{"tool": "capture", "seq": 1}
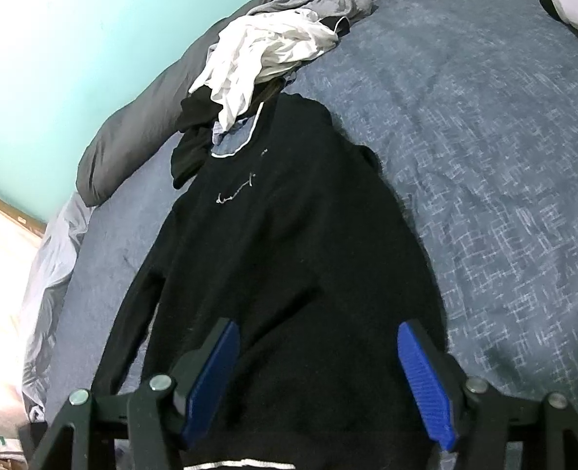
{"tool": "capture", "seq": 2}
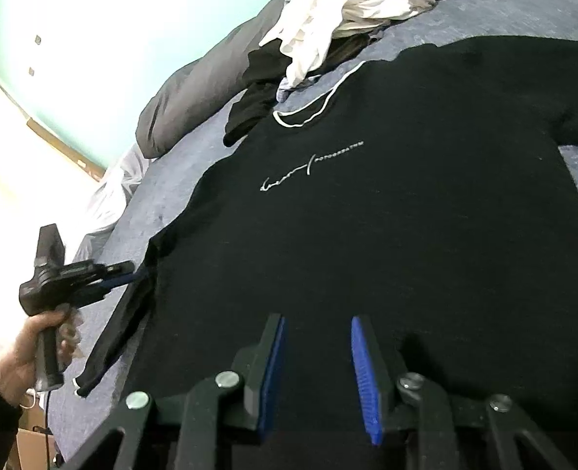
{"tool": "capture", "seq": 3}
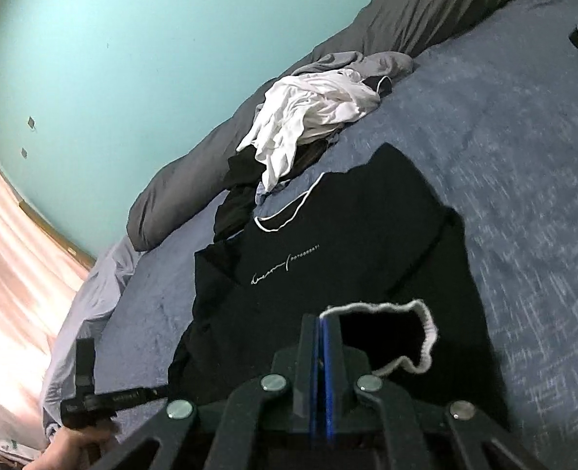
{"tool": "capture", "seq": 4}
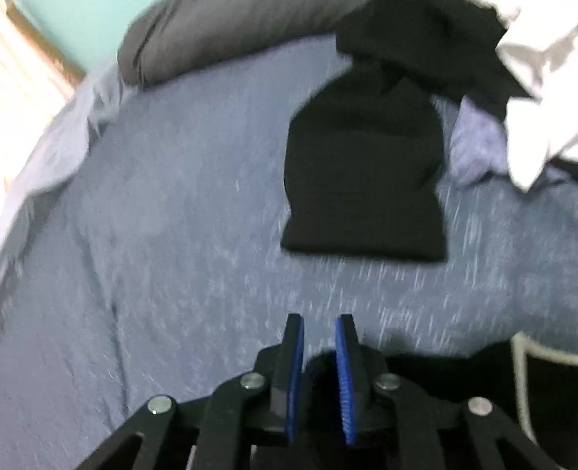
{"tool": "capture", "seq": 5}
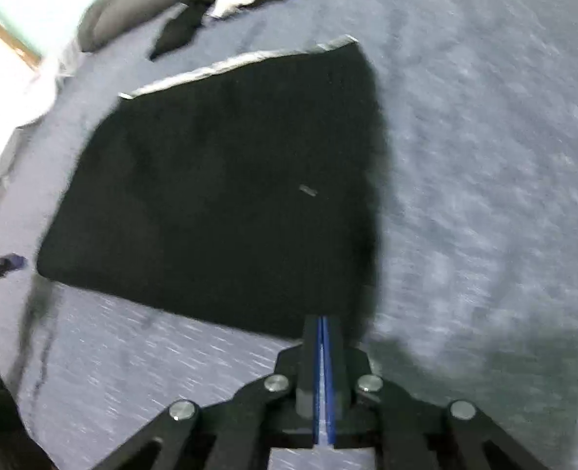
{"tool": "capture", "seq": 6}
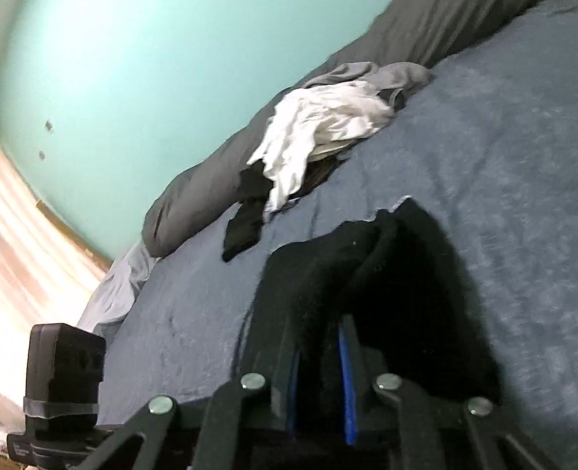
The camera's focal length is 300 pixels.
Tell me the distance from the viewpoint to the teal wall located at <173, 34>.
945 millimeters

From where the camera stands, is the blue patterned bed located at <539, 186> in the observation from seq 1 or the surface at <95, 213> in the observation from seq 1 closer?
the blue patterned bed located at <539, 186> in the observation from seq 1

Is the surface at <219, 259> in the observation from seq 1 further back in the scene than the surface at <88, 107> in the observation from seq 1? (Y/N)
N

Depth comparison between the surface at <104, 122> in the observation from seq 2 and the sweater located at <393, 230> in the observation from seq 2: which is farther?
the surface at <104, 122> in the observation from seq 2

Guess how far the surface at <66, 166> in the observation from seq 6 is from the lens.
1458 millimeters

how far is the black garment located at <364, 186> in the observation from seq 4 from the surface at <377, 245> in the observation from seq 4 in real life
37 millimeters

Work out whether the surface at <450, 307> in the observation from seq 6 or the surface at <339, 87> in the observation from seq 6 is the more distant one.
the surface at <339, 87> in the observation from seq 6

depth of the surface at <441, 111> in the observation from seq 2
190 millimeters

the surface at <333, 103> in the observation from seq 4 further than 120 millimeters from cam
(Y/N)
Y

